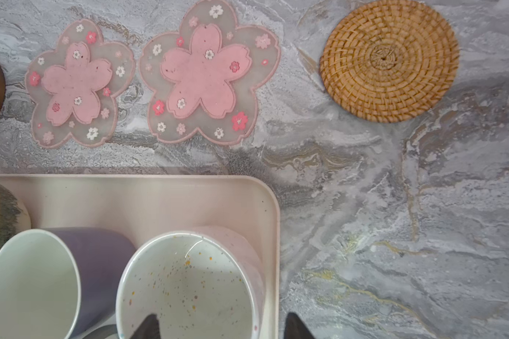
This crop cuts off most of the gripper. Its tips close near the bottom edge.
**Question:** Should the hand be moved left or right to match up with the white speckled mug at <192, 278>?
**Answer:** left

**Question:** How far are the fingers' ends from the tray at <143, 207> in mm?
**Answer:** 186

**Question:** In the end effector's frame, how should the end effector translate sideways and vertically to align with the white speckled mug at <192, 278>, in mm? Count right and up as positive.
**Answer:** (-23, -90)

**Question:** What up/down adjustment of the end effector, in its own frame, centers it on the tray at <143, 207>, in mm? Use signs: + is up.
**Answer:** -47

